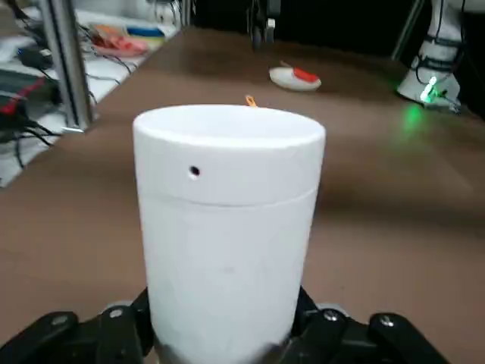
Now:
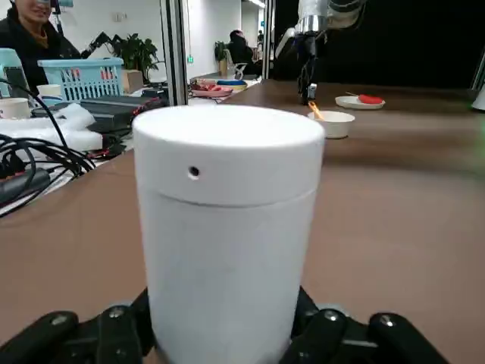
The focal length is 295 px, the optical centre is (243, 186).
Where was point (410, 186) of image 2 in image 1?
[360, 237]
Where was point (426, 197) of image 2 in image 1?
[376, 256]
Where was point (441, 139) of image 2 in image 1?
[377, 147]
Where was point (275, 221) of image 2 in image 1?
moved
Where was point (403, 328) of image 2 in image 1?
on the gripper
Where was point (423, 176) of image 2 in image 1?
[369, 215]
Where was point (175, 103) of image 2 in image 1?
[71, 97]
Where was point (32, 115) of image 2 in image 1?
out of view
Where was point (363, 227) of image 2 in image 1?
hidden
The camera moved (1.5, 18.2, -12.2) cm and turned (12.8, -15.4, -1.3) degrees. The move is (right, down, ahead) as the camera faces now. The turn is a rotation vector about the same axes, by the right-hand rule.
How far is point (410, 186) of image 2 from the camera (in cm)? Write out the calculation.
Match in image 1: (360, 237)
Lens distortion: small
With the camera's turn undone = (360, 237) rotated by (-12.8, 15.4, 1.3) degrees = (478, 329)
Shift in y = 329 − 186 = 143 px
Pixels from centre = 329 − 186 = 143 px
Depth = (focal length × move down − pixels from centre × move ahead) / shift = (295 × 18.2 − 143 × (-12.2)) / 143 = (5369 − (-1744.6)) / 143 = 7113.6 / 143 = 49.7 cm
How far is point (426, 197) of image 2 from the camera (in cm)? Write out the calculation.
Match in image 1: (376, 256)
Lens distortion: small
With the camera's turn undone = (376, 256) rotated by (-12.8, 15.4, 1.3) degrees = (505, 359)
Shift in y = 359 − 197 = 162 px
Pixels from centre = 359 − 186 = 173 px
Depth = (focal length × move down − pixels from centre × move ahead) / shift = (295 × 18.2 − 173 × (-12.2)) / 162 = (5369 − (-2110.6)) / 162 = 7479.6 / 162 = 46.2 cm
